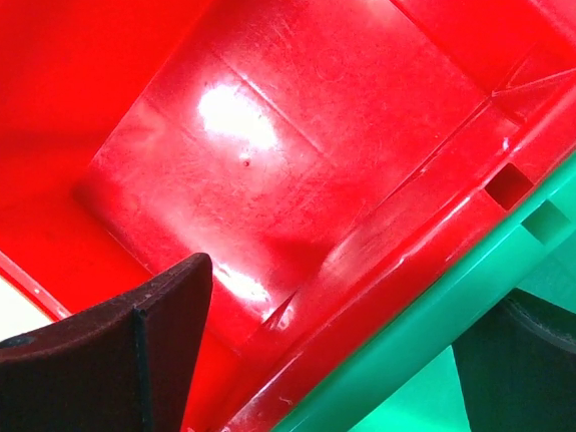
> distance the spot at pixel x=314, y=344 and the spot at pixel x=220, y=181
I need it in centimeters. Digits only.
9.2
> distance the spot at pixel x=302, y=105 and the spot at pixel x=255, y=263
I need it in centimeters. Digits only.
6.6
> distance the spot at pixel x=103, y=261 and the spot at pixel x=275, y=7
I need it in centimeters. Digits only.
11.9
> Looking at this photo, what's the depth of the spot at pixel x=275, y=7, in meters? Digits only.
0.162
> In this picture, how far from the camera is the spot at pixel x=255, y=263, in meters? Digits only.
0.182
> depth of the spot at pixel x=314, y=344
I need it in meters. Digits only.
0.105
